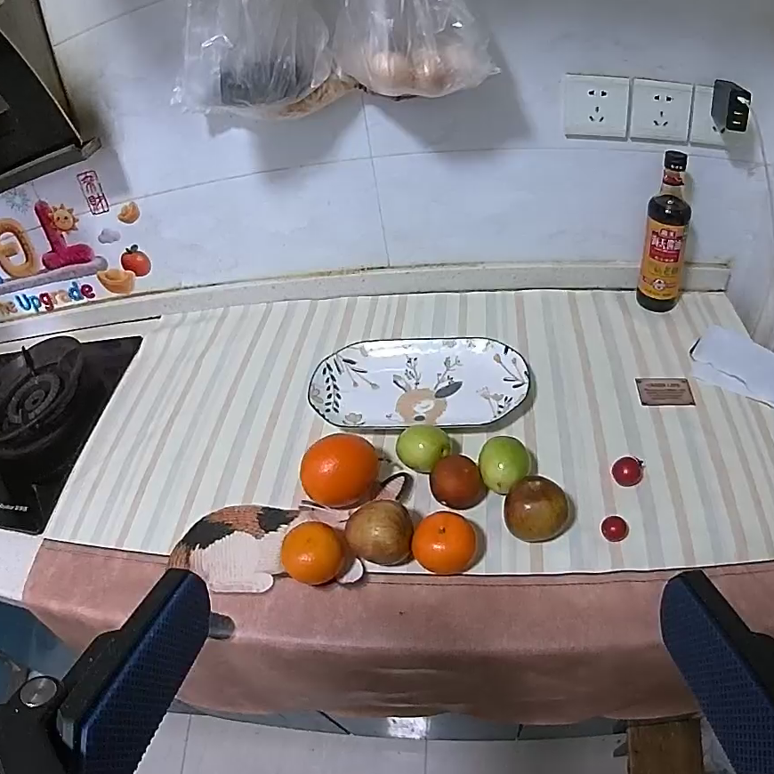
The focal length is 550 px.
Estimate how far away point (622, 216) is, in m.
0.758
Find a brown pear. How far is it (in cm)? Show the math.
Position in the image: (379, 532)
Edges: (343, 527), (412, 536)
Apparent size = √((412 − 343)² + (536 − 527)²) = 70 px
Actual size ≈ 6.9 cm
Depth = focal length × actual size / apparent size = 550 × 6.9 / 70 = 54.2 cm
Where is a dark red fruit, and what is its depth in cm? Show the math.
Position in the image: (458, 479)
Edges: (443, 457), (468, 508)
Apparent size = √((468 − 443)² + (508 − 457)²) = 57 px
Actual size ≈ 6.0 cm
Depth = focal length × actual size / apparent size = 550 × 6.0 / 57 = 57.9 cm
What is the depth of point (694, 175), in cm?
69.1
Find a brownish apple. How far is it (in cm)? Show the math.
Position in the image: (535, 510)
Edges: (511, 485), (561, 535)
Apparent size = √((561 − 511)² + (535 − 485)²) = 71 px
Actual size ≈ 7.1 cm
Depth = focal length × actual size / apparent size = 550 × 7.1 / 71 = 55.0 cm
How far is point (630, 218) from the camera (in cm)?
76.0
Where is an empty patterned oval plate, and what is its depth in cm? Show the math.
Position in the image: (421, 382)
Edges: (306, 386), (535, 383)
Apparent size = √((535 − 306)² + (386 − 383)²) = 229 px
Actual size ≈ 29.4 cm
Depth = focal length × actual size / apparent size = 550 × 29.4 / 229 = 70.6 cm
